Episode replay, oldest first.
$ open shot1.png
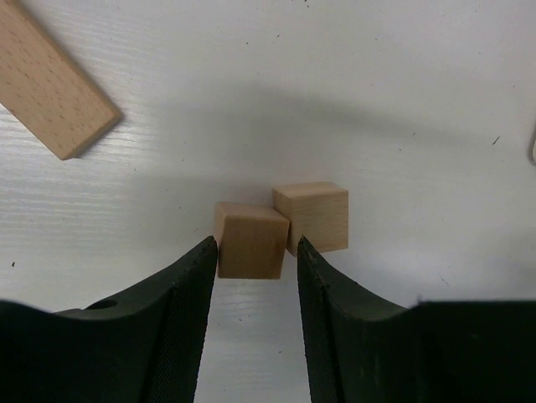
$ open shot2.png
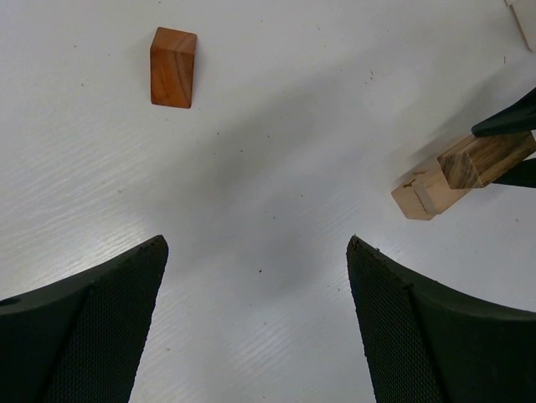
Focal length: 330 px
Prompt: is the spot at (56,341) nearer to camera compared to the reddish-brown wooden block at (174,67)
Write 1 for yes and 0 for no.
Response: 1

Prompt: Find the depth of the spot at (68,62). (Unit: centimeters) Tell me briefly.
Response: Depth: 23.5 cm.

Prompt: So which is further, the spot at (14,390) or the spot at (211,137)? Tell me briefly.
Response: I'd go with the spot at (211,137).

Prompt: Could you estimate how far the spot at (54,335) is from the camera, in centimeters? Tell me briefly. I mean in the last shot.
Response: That's 7.2 cm.

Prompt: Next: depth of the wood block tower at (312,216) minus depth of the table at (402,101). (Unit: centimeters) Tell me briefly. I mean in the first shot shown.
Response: Looks like -3.3 cm.

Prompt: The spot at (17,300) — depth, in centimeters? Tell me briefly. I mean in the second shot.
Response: Roughly 8.0 cm.

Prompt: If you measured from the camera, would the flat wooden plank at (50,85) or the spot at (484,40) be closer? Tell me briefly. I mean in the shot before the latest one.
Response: The flat wooden plank at (50,85), it seems.

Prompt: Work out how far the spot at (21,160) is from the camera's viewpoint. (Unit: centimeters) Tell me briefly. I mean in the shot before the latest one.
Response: 14.3 cm.

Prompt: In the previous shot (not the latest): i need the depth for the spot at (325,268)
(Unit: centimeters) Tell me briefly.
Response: I'd estimate 10.4 cm.

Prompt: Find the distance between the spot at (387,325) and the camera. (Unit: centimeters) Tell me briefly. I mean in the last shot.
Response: Roughly 9.8 cm from the viewpoint.

